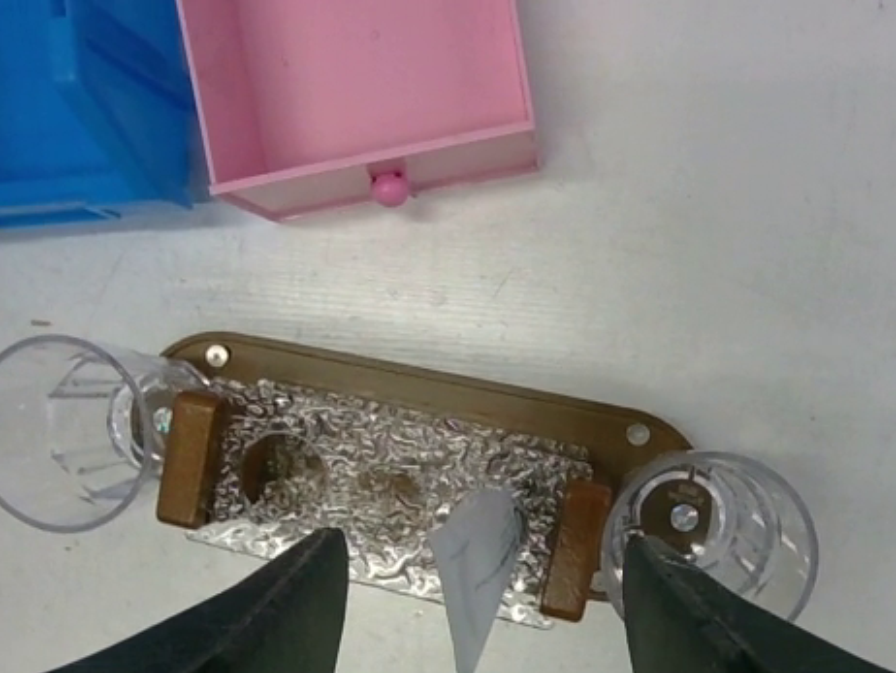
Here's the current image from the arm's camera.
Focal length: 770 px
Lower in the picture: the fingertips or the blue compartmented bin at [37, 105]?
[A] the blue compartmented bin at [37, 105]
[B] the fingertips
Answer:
B
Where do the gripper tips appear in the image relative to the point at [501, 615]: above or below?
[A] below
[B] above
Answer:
B
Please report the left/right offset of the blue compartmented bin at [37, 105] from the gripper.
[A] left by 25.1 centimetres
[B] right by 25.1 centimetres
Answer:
A
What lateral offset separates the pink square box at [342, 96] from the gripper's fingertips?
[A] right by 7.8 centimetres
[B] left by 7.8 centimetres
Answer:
B
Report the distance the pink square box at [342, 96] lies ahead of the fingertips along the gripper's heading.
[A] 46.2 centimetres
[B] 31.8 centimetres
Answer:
B
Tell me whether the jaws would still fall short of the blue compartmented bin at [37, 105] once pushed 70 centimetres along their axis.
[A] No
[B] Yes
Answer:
A
